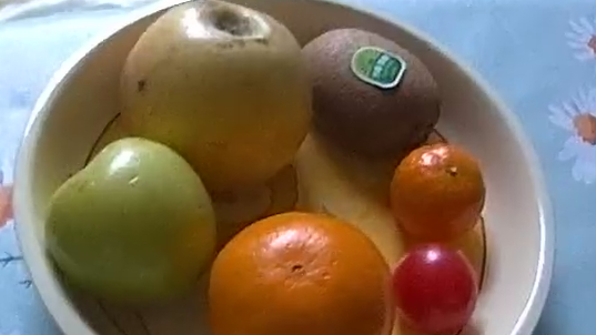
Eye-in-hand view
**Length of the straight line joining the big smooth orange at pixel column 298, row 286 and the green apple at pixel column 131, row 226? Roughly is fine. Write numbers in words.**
five centimetres

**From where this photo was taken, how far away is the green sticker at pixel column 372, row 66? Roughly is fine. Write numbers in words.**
twenty-six centimetres

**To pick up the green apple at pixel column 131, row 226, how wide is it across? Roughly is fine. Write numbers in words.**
five centimetres

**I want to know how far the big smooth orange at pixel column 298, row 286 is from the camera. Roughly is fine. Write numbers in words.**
nineteen centimetres

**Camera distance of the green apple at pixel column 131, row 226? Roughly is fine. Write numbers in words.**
twenty centimetres

